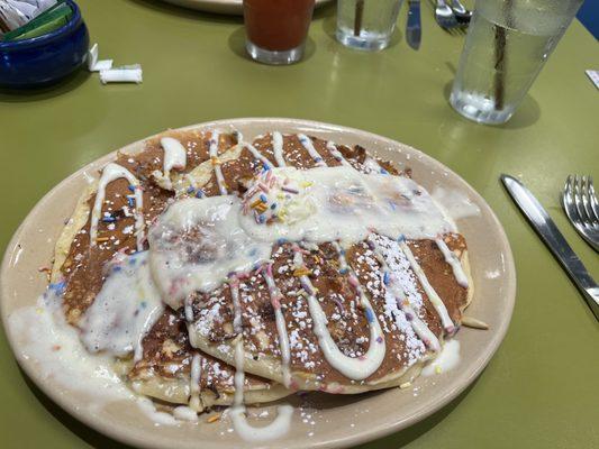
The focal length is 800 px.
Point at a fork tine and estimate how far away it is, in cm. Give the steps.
Pixel: (579, 201)
Edge pixels: (574, 175), (584, 226)
Size in the image = sqrt((584 - 574)^2 + (226 - 175)^2) = 52 px
Actual size: about 3.2 cm
Distance from the camera = focal length * actual size / size in the image = 800 * 3.2 / 52 = 49.2 cm
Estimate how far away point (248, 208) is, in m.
0.39
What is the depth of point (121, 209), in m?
0.41
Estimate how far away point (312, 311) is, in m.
0.37
